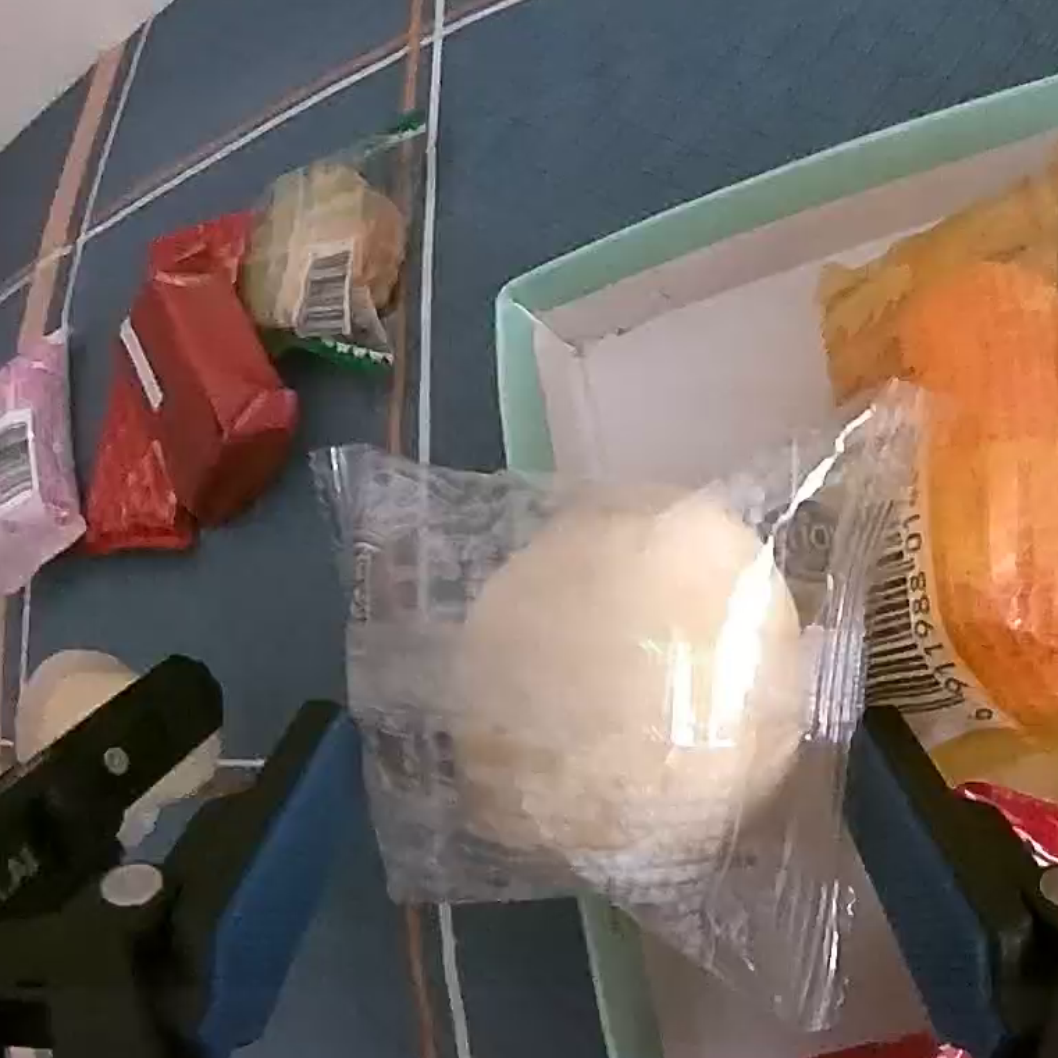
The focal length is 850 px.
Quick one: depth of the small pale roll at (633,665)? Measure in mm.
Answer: 101 mm
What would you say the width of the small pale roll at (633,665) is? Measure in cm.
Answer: 4.4 cm
